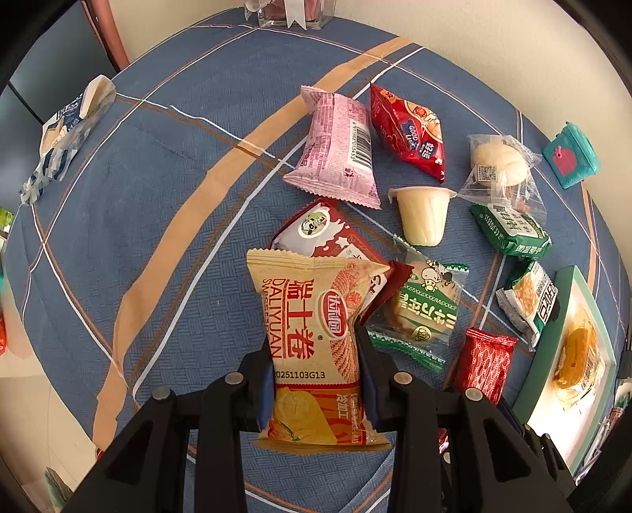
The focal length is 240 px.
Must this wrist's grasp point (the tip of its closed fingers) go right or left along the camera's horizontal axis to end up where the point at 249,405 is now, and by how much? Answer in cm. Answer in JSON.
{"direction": "left", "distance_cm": 2.1}

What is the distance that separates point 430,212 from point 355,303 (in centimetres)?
8.5

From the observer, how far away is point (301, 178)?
14.6cm

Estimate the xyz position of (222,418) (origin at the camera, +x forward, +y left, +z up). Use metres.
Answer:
(0.058, 0.027, -0.043)

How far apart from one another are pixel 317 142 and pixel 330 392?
140 millimetres

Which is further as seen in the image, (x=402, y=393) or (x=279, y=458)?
(x=279, y=458)

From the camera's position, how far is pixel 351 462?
0.128 m

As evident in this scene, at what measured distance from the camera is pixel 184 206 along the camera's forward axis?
160 millimetres

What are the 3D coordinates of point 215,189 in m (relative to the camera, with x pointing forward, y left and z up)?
(0.164, 0.074, 0.061)

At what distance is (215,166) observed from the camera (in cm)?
16.8

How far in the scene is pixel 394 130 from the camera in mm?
136

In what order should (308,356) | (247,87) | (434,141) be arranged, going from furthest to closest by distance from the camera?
1. (247,87)
2. (434,141)
3. (308,356)

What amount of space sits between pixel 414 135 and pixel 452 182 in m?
0.072

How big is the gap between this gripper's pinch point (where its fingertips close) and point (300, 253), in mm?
45

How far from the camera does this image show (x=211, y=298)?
0.148 meters

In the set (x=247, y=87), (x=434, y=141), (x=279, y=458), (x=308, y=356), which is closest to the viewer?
(x=308, y=356)

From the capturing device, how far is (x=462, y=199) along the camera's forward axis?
0.177 metres

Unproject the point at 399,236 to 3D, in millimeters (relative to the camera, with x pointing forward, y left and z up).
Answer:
(158, -58, 23)

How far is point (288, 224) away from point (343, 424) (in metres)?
0.111

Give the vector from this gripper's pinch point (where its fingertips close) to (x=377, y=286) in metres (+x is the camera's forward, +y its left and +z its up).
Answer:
(0.001, -0.035, 0.026)

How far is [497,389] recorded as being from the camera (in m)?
0.128

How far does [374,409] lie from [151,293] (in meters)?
0.159

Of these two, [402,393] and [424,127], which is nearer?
[402,393]

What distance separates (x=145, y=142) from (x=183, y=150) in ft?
0.191

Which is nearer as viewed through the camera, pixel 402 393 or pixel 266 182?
pixel 402 393

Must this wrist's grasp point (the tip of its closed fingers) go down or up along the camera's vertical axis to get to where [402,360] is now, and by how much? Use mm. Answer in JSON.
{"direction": "down", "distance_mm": 25}

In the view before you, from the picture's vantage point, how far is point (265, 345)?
0.097m
